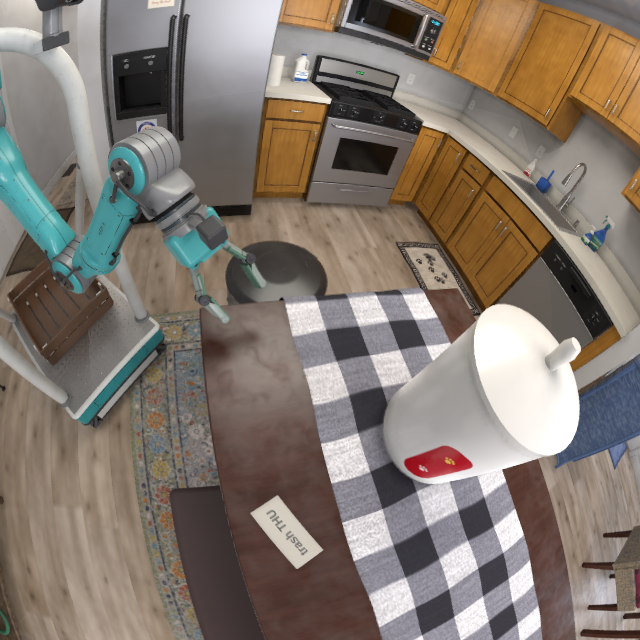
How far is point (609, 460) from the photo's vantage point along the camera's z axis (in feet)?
4.980

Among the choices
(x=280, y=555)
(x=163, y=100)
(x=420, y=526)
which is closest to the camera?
(x=280, y=555)

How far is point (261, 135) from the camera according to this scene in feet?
5.572

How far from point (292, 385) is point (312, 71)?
2.481 m

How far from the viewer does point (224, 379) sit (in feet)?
1.371

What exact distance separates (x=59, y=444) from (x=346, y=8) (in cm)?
296.0

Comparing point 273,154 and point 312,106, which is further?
point 273,154

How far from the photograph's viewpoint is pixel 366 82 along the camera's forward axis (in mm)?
1895

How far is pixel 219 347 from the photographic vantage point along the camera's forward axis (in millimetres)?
445

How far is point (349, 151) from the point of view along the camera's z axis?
75.56 inches

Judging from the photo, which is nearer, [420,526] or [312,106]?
[420,526]

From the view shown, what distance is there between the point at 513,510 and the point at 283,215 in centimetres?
220.1

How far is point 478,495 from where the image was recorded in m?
0.386

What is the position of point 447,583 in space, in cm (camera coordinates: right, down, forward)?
(19.5, 40.4, 29.3)

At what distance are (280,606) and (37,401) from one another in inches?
62.66

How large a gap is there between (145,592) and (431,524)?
49.93 inches

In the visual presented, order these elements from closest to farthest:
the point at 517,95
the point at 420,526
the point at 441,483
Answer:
the point at 420,526
the point at 441,483
the point at 517,95

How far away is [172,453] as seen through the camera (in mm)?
1090

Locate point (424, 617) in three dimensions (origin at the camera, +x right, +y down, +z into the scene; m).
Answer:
(0.155, 0.441, 0.256)

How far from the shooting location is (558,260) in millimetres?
1293

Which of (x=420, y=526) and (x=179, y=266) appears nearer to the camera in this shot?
(x=420, y=526)

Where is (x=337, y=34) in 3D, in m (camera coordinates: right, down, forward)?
(0.137, -2.236, 1.536)

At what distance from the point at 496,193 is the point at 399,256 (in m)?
0.889
